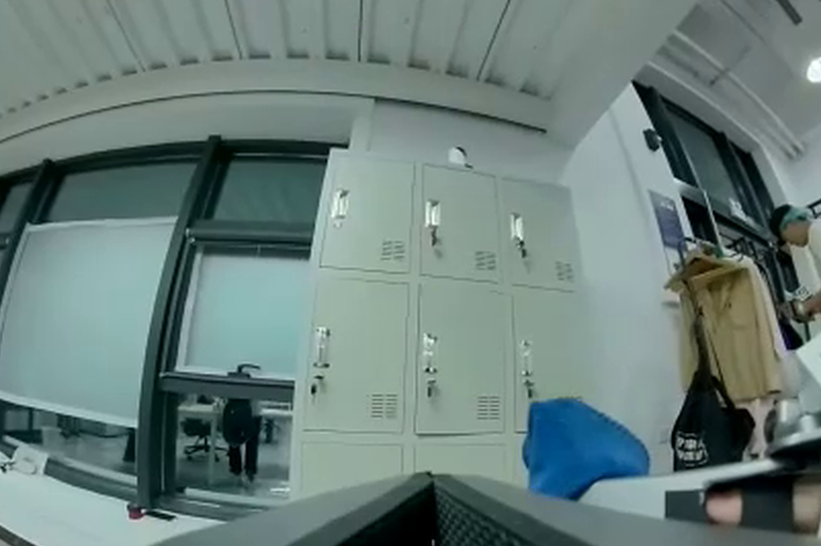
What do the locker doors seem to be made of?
Painted metal
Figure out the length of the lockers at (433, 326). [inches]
17.4 inches or so.
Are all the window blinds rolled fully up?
No, they're pulled down.
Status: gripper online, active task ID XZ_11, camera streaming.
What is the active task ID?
XZ_11
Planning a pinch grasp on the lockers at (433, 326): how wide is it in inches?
Somewhere near 10.6 inches.
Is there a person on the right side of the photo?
Yes, someone in a light top is partly visible at the right edge.
